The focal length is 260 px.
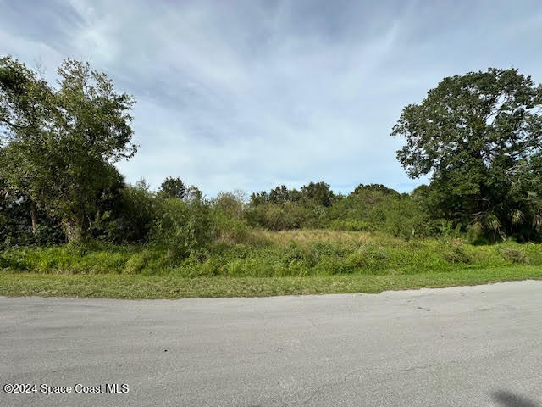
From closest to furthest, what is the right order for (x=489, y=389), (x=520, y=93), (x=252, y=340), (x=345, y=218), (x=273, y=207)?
(x=489, y=389), (x=252, y=340), (x=520, y=93), (x=273, y=207), (x=345, y=218)

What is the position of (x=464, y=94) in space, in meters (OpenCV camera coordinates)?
(14.85, -8.35, 19.92)

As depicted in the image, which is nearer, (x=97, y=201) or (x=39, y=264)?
(x=39, y=264)

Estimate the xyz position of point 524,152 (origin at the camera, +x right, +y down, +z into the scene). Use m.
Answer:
(18.18, -3.67, 18.61)

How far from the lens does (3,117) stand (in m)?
11.7

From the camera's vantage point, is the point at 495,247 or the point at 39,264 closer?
the point at 39,264

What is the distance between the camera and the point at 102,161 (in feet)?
39.5

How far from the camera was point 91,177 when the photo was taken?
11.6 metres

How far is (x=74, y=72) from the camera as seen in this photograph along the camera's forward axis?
11.6m

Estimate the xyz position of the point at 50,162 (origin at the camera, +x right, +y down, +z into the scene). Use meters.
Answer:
(-9.09, -1.69, 10.70)

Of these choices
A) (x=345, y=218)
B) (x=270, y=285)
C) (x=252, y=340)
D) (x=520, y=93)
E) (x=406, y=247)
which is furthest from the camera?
(x=345, y=218)

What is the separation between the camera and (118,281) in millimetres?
8305

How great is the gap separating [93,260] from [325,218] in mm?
31579

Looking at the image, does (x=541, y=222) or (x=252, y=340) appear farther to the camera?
(x=541, y=222)

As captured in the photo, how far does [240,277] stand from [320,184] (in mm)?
52428

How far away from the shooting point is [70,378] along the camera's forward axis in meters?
2.73

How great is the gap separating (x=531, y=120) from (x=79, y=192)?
94.3 feet

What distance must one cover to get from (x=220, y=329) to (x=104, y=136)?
1147 cm

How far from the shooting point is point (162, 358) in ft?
10.6

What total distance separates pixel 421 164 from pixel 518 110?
731cm

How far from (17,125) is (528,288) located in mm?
20198

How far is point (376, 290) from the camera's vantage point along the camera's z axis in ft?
24.2

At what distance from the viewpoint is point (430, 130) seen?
1988 cm
